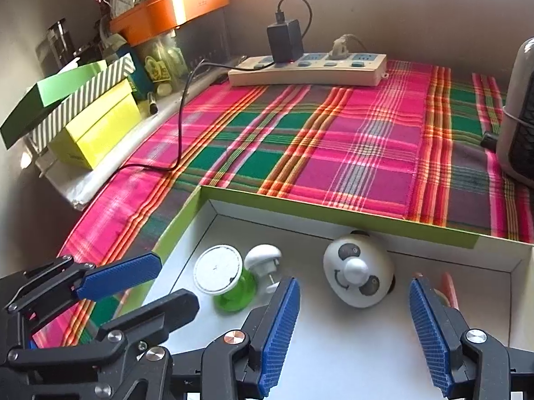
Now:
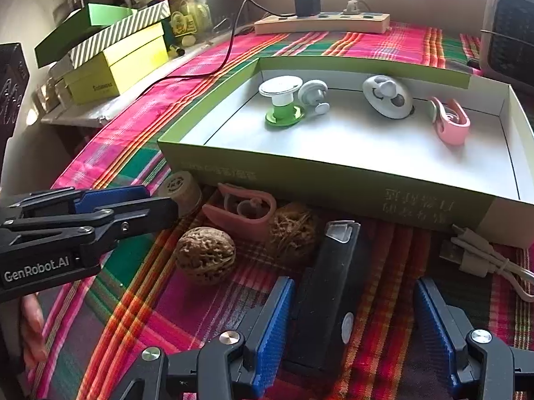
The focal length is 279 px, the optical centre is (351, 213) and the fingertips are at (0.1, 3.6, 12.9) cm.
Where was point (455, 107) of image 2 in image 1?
[448, 290]
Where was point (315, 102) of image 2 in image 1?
[267, 276]
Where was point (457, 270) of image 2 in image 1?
out of view
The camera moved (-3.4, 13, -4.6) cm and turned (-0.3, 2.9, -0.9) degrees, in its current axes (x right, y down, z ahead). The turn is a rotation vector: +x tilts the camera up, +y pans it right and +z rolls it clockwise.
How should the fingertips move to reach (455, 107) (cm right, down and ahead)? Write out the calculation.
Same point in image 1: (448, 290)
Lens distortion: too large to triangulate
Estimated depth ≈ 19.9 cm
Right of the camera ≈ 8.2 cm
Down from the camera ≈ -8.5 cm
Offset = (right, down, depth) - fingertips = (8.2, -8.5, 19.9) - (0.1, 3.6, 12.9) = (8.1, -12.1, 7.0) cm
Between the fingers? no
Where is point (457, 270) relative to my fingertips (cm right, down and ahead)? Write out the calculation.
Same point in image 1: out of view, so can't triangulate
Estimated depth ≈ 13.2 cm
Right of the camera ≈ 5.3 cm
Down from the camera ≈ 2.9 cm
Offset = (right, down, depth) - fingertips = (5.3, 2.9, 13.2) - (0.1, 3.6, 12.9) = (5.2, -0.7, 0.3) cm
Between the fingers? no
